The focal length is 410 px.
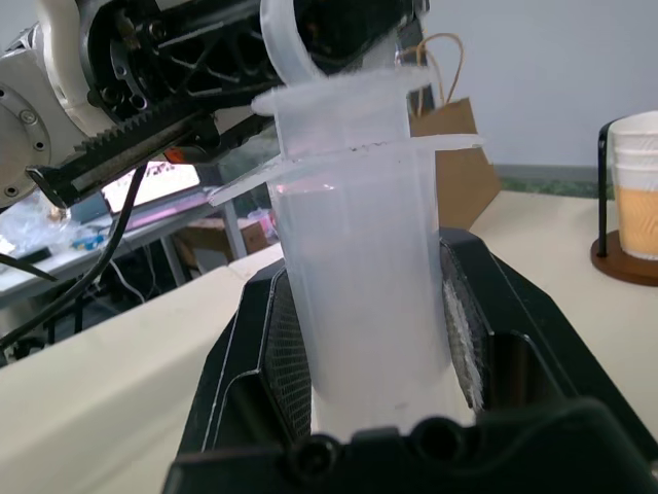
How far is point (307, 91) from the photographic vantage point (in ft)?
0.24

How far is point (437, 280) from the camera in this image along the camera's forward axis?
0.09 metres

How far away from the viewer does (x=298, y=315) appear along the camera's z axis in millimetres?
87

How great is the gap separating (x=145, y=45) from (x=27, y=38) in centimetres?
8.3

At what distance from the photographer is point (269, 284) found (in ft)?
0.28

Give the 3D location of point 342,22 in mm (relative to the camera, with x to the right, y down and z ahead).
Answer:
(4, -42, 76)

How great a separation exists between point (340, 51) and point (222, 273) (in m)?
0.58

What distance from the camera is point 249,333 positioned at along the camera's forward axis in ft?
0.23

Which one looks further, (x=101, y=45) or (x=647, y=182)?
(x=647, y=182)

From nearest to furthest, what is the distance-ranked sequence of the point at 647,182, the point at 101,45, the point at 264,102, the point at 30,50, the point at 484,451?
the point at 484,451 < the point at 264,102 < the point at 101,45 < the point at 30,50 < the point at 647,182

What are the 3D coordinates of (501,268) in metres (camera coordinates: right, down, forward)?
(0.033, 0.004, 0.076)

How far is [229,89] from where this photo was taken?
99 mm

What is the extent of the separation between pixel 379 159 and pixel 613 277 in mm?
415

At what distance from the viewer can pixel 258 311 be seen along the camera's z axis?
0.08 m

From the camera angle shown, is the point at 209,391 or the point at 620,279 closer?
the point at 209,391

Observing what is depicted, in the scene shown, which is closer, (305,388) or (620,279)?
(305,388)

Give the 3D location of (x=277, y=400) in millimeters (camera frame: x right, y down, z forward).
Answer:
(-8, 25, 65)

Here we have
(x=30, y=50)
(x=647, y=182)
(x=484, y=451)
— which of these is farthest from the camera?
(x=647, y=182)

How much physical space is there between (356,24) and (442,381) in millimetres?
74

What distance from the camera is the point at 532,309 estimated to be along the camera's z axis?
0.215 feet

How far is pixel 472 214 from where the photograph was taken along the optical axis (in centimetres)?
59.3

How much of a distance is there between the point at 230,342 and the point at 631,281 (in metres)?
0.42

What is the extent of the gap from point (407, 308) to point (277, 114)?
4.6 cm
